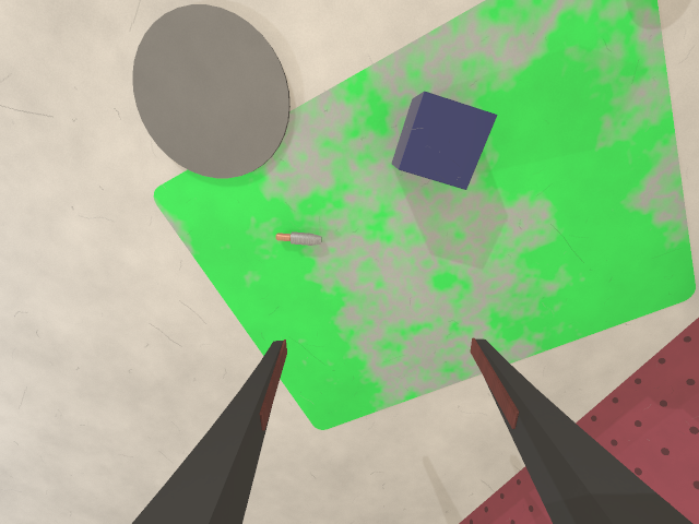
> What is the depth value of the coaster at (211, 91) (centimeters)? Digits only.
20.4
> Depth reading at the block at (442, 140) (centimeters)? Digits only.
17.7
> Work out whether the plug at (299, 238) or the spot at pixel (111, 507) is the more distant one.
spot at pixel (111, 507)
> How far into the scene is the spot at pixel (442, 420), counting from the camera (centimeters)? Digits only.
30.5
